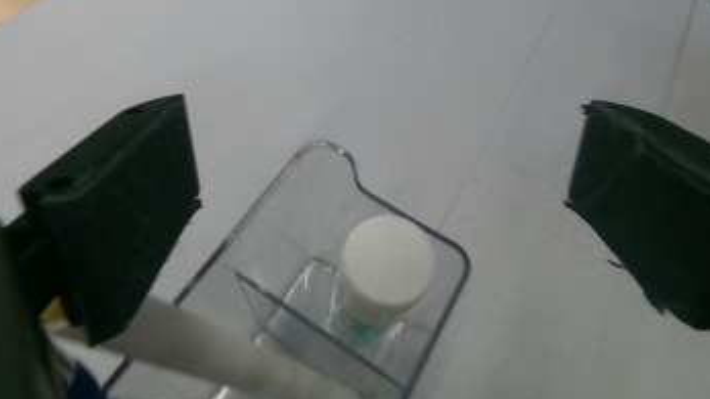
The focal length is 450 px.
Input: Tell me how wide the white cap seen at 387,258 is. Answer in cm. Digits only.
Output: 2.5
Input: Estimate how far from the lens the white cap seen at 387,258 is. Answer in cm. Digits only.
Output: 12.2
